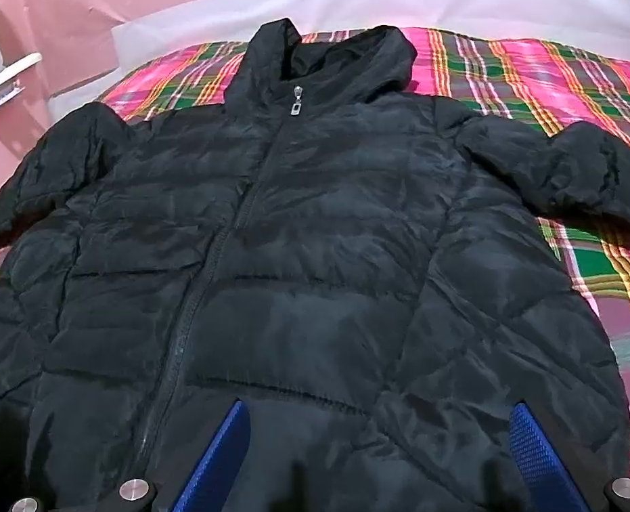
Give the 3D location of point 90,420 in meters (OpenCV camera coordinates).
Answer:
(-0.135, 0.090, 0.204)

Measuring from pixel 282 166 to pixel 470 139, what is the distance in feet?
0.616

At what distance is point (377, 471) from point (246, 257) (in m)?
0.166

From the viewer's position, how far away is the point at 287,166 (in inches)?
15.38

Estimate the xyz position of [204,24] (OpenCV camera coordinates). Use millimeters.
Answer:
(-306, -602, 942)

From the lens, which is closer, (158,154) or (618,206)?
(618,206)

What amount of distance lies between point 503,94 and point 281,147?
0.394 meters

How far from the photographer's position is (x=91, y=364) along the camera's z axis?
236 millimetres

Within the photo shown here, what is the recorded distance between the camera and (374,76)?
49.6cm

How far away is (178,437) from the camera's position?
188 millimetres

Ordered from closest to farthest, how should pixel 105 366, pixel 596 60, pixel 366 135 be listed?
pixel 105 366, pixel 366 135, pixel 596 60

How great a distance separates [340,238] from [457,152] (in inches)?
6.73

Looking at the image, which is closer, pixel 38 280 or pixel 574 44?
pixel 38 280

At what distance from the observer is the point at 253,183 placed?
1.229ft

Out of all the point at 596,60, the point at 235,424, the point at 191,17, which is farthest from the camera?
the point at 191,17

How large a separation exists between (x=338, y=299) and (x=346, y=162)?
0.174 meters

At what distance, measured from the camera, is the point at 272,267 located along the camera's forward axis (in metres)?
0.271

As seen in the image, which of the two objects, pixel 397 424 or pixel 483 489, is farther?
pixel 397 424

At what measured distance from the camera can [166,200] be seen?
0.365 metres

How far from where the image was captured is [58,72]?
3.556 feet

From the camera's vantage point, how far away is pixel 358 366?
21.3 centimetres

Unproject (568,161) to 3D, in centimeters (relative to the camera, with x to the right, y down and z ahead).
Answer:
(22.8, -9.3, 32.5)

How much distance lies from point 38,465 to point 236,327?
5.94 inches
